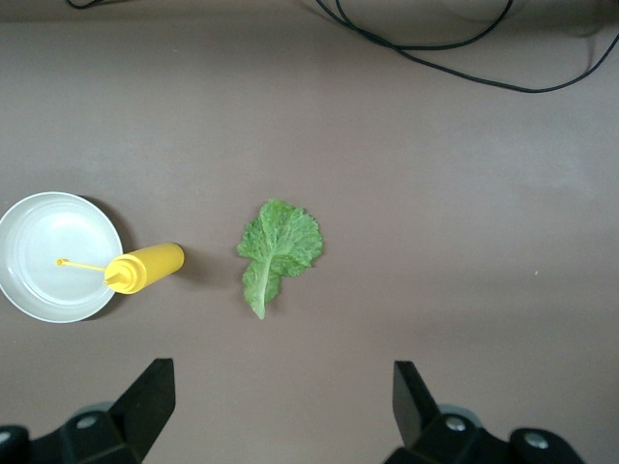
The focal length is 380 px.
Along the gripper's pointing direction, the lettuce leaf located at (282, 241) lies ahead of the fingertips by 39.7 cm.
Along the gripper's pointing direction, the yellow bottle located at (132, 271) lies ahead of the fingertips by 26.5 cm.
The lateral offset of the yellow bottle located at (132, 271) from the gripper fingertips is 19.3 cm left.
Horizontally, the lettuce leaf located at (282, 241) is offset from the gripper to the left.
